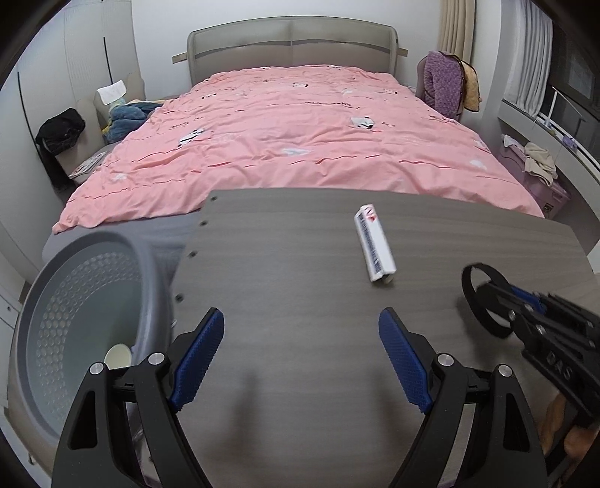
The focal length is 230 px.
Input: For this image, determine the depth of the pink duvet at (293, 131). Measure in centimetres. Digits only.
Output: 59.0
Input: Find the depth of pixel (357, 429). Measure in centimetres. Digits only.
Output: 11.8
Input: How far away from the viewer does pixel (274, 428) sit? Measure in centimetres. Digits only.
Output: 12.0
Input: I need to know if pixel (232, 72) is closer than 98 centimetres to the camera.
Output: No.
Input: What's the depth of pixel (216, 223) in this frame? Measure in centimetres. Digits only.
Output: 23.3
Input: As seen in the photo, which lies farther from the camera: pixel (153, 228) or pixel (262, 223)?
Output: pixel (153, 228)
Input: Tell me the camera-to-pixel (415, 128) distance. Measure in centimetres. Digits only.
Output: 65.2
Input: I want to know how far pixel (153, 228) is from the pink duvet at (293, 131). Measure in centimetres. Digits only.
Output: 44.9
